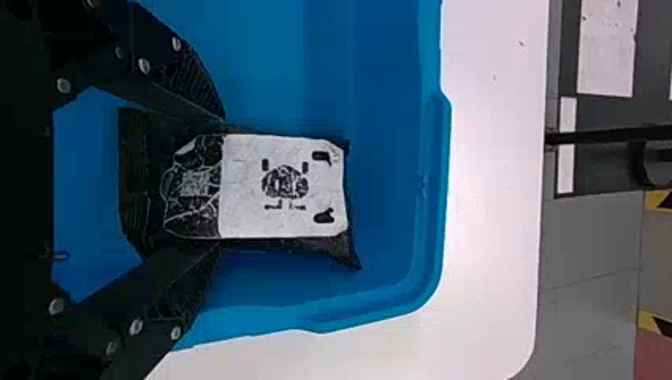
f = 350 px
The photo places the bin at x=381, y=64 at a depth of 0.211 m.
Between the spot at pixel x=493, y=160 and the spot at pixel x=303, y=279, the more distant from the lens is the spot at pixel x=493, y=160.
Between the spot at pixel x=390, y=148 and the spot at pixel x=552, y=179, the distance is 1.513 m.
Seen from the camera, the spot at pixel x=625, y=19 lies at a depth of 1.555 m.
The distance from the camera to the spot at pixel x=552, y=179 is 1.448 m.
